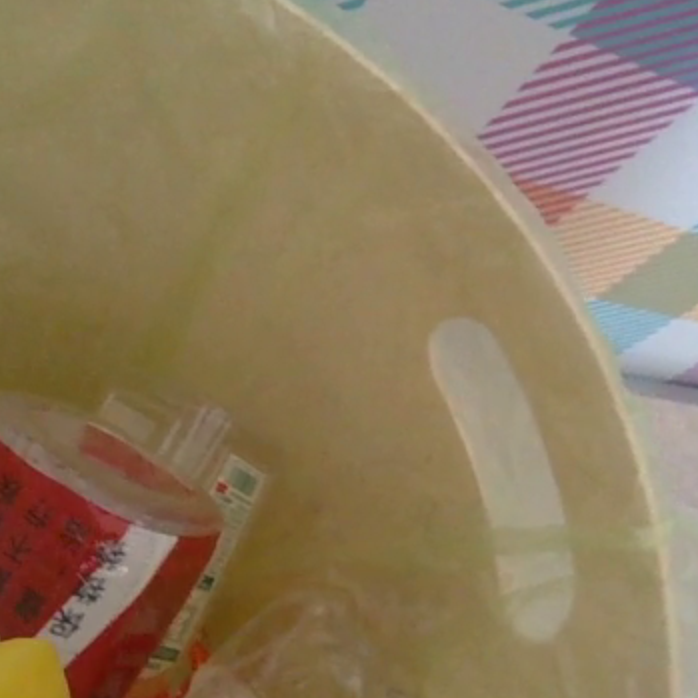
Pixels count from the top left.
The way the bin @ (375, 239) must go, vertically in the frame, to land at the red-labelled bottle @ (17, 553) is down.
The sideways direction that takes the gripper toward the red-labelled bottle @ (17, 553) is left.
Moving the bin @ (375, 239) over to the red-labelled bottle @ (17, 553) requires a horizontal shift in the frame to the left.
